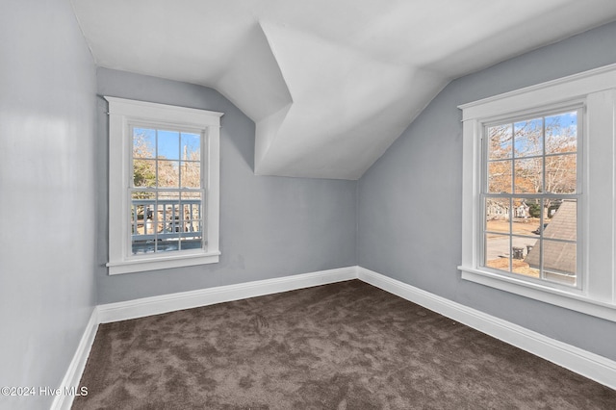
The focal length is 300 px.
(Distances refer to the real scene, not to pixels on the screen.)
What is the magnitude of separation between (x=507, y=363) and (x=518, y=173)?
1.59 m

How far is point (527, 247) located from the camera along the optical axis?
2668mm

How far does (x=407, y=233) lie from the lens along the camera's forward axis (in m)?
3.70

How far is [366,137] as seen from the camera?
3643 millimetres

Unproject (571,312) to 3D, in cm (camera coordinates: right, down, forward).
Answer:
(200, 81, 229)

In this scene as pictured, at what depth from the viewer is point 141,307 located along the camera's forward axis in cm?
312

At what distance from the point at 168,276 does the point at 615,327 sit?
3817 millimetres

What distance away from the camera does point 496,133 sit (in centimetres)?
288

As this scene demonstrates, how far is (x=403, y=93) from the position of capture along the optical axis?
3178 mm

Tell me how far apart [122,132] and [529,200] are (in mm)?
3865

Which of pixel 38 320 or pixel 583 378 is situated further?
pixel 583 378

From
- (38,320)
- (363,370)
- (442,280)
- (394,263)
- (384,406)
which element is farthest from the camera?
(394,263)

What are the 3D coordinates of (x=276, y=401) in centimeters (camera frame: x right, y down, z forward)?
(-19, 122, 187)

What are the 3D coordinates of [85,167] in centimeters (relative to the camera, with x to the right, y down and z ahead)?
(-177, -29, 239)

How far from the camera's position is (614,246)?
2.08 metres

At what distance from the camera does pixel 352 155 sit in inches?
154

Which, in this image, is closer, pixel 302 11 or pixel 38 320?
pixel 38 320

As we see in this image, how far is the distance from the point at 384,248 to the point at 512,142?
1920 mm

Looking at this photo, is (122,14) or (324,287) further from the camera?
(324,287)

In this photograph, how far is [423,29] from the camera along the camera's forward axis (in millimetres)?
2264

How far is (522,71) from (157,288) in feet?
13.2

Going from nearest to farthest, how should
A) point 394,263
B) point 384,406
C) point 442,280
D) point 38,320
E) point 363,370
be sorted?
point 38,320, point 384,406, point 363,370, point 442,280, point 394,263

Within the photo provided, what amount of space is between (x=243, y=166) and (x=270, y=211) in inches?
25.9
